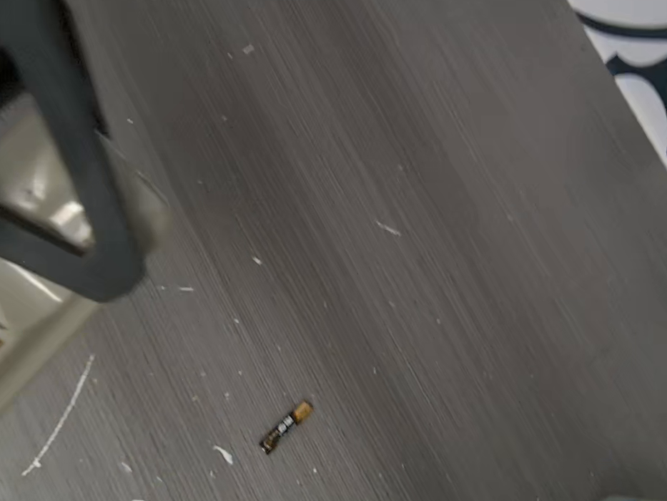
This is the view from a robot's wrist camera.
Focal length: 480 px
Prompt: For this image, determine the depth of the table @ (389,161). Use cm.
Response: Approximately 43.4 centimetres.

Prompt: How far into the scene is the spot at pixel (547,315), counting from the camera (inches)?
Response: Estimated at 17.2 inches.

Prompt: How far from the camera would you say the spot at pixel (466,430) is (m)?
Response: About 0.377 metres.

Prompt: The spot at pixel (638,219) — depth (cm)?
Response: It's 51.0 centimetres away.

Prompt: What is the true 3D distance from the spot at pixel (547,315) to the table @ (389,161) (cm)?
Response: It comes to 19.0 centimetres.

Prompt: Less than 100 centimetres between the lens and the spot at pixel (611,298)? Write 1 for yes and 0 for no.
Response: 1

